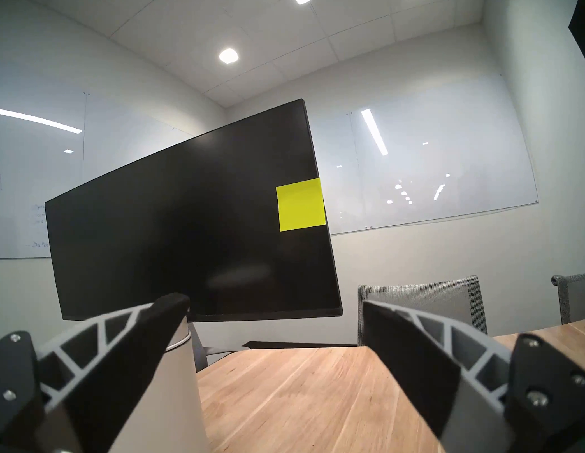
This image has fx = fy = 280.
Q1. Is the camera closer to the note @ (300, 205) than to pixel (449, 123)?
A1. Yes

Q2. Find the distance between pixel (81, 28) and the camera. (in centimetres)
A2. Approximately 170.0 cm

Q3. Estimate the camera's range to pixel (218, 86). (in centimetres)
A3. Approximately 302.9 cm

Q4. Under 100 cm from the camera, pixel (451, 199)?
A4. No

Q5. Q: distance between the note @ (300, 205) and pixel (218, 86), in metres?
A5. Approximately 3.159 m

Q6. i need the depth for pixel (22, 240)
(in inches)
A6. Approximately 49.9 in

